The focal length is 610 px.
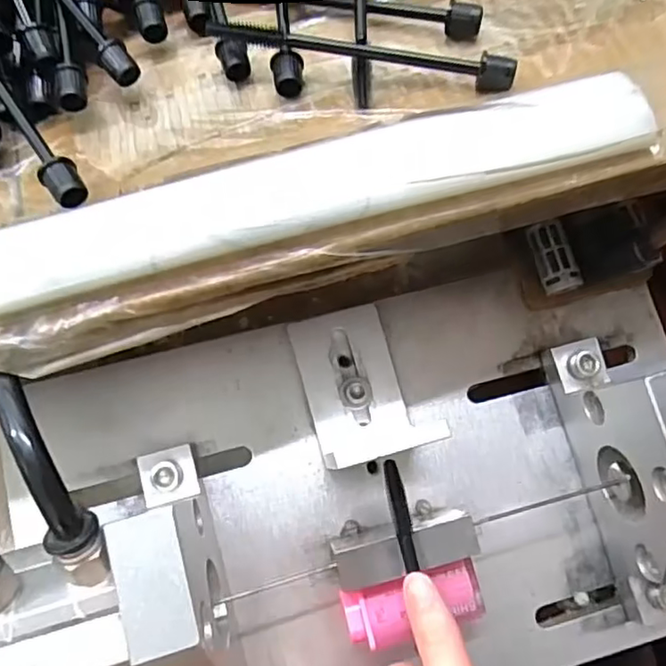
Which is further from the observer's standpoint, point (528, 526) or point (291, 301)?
point (291, 301)

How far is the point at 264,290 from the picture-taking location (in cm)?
18.2

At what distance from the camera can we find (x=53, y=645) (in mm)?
172

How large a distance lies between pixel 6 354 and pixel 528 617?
20.7 cm

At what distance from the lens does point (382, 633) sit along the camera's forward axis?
21.0 centimetres

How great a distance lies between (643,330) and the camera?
26.2 centimetres

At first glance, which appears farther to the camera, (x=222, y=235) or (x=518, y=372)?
(x=518, y=372)

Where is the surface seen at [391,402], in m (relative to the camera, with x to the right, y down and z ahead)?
(0.023, 0.028, 0.243)

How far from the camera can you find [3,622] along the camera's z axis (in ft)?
0.562

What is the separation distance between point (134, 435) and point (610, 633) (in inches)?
7.90

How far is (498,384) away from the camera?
0.253 metres

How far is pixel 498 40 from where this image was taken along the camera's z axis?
0.685 ft

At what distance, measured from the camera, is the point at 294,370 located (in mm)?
247

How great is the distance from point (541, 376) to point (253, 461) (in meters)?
0.125

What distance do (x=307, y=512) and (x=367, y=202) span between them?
12.7 centimetres

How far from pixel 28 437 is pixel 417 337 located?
14.9cm

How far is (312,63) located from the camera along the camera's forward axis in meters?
0.212

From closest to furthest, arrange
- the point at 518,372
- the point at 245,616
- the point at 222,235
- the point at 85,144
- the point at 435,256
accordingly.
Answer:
the point at 222,235, the point at 85,144, the point at 245,616, the point at 518,372, the point at 435,256

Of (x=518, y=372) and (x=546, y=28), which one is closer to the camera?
(x=546, y=28)

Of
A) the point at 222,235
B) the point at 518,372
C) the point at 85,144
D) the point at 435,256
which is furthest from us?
the point at 435,256

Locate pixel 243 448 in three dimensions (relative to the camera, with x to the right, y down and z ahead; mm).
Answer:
(-35, 45, 241)

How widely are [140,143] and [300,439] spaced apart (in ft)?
0.406

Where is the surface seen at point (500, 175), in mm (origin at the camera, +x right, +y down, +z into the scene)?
(48, -45, 175)
